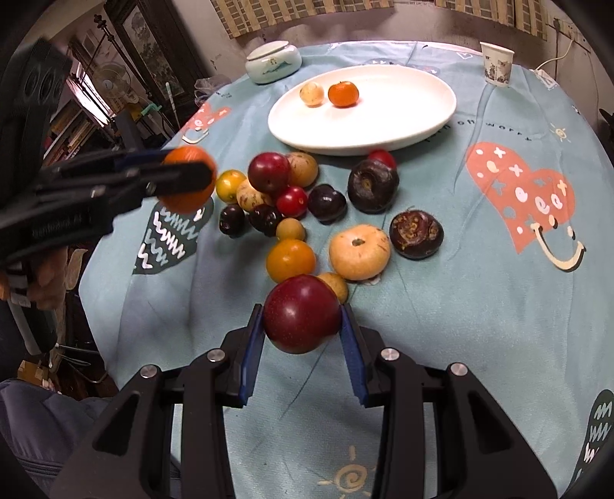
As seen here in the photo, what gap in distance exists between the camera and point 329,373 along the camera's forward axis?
15.0cm

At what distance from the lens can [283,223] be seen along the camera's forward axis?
0.201m

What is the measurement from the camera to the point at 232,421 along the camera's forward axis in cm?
14.7

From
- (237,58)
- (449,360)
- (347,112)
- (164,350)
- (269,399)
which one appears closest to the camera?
(449,360)

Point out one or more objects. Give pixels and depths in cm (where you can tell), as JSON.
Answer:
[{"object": "orange", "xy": [188, 157]}, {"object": "plate", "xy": [403, 119], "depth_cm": 24.0}, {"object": "table", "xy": [480, 307], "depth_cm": 13.6}, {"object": "plum", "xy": [302, 313], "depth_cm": 10.0}, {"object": "lidded ceramic jar", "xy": [273, 62], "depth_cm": 39.3}, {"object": "paper cup", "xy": [496, 64]}]

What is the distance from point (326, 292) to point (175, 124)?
196.8 centimetres

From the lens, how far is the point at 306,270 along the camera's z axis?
0.568 feet

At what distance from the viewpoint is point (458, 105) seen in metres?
0.238

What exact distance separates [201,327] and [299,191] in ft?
0.511

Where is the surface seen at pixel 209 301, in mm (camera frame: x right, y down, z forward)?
(-90, 48, 208)

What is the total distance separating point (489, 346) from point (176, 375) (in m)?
0.188

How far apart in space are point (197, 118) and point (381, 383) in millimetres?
556

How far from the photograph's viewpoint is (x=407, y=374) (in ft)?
0.208

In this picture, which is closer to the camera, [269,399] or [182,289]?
[269,399]

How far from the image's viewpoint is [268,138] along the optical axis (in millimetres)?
314

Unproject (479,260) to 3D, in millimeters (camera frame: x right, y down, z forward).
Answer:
(140, 8, 151)

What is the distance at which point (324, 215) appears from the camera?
0.200 meters

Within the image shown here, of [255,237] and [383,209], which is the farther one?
[255,237]
